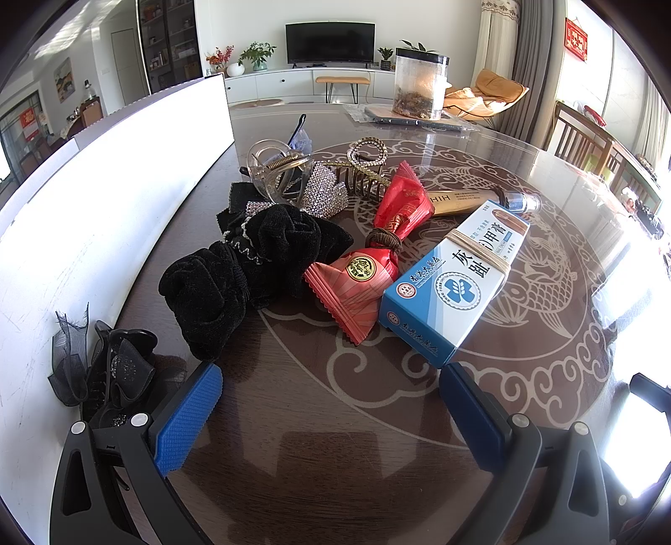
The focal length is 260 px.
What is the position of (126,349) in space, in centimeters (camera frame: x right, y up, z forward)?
(-8.9, -2.5, 8.5)

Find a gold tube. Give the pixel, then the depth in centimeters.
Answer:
(461,199), 18.1 centimeters

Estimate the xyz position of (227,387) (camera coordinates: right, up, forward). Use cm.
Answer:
(-4.8, -4.6, 11.1)

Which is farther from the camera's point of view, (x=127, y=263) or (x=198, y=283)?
(x=127, y=263)

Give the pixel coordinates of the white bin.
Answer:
(105, 201)

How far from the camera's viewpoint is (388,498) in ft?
0.266

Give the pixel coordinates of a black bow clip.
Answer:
(111, 369)

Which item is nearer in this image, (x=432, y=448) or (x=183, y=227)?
(x=432, y=448)

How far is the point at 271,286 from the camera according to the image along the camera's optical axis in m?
0.127

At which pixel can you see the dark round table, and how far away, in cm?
(336, 461), 9.2 cm

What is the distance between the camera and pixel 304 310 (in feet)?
0.448

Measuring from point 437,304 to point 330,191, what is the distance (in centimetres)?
10.3

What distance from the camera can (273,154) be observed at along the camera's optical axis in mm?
149

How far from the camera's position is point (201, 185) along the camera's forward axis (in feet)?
0.719

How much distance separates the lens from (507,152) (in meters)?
0.309

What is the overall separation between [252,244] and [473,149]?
353mm

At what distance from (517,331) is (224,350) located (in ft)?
0.553

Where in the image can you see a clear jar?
[420,84]

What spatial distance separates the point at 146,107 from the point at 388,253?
19.9 cm

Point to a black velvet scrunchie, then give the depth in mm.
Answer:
(235, 273), 112 mm

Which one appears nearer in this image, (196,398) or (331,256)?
(196,398)

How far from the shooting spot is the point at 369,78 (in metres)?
1.845

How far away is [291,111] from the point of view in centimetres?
36.8
